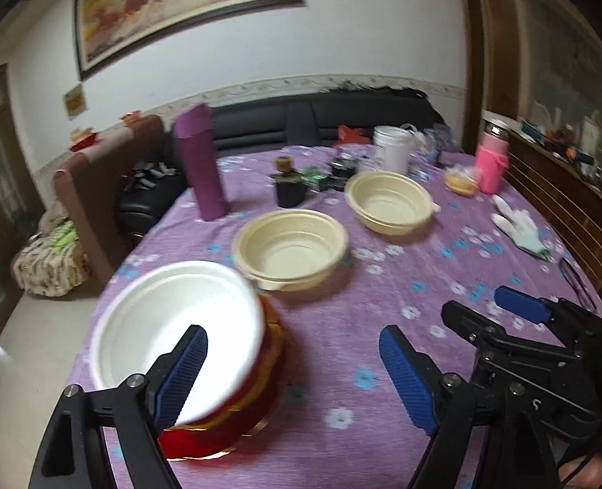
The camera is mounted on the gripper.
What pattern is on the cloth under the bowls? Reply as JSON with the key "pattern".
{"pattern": "flowers"}

Checking: how far is the dark jar at pixel 289,186 from the purple flask at pixel 203,161, in centimetres?
16.1

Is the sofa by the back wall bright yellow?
No, the sofa by the back wall is black.

How far is the purple flask at pixel 203,161 from me, looking through this camera, in centimetres?
39.9

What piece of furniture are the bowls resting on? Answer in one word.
Table

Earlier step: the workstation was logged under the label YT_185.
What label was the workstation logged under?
The workstation was logged under the label YT_185.

